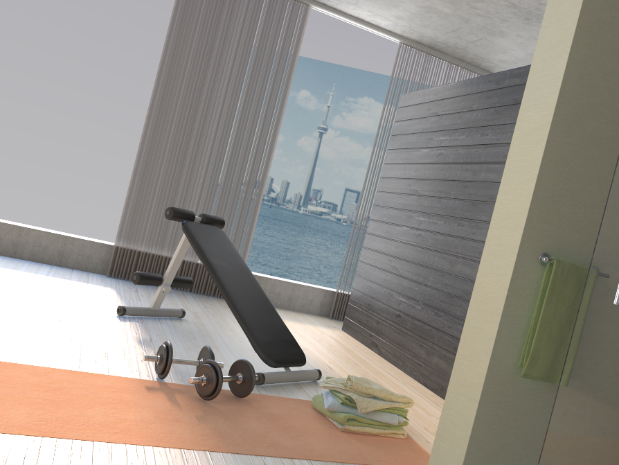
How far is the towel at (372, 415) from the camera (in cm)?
296.6
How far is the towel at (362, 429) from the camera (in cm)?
294.4
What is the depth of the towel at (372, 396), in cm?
298.3
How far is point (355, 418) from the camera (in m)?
2.902
